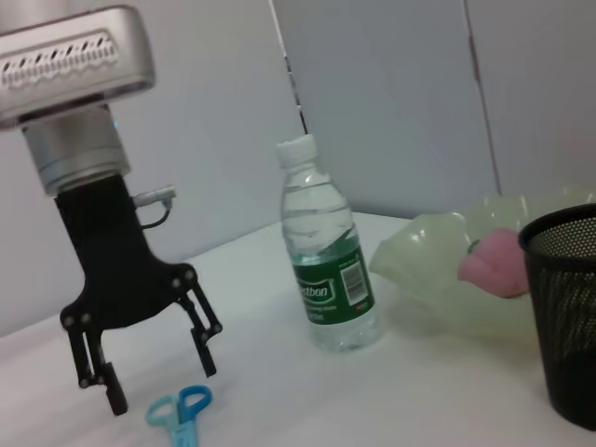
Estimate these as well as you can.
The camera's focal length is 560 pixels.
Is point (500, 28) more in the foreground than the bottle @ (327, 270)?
No
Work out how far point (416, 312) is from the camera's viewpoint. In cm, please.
In this image, the depth of point (416, 312) is roughly 50.3 cm.
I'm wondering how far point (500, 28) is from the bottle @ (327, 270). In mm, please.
The 3D distance between the bottle @ (327, 270) and point (500, 28) comes to 307 mm.
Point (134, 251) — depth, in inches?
Point (134, 251) has a depth from the camera of 14.6 in.
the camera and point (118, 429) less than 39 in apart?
Yes
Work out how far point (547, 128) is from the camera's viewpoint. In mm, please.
The camera is separated from point (547, 128) by 555 mm.
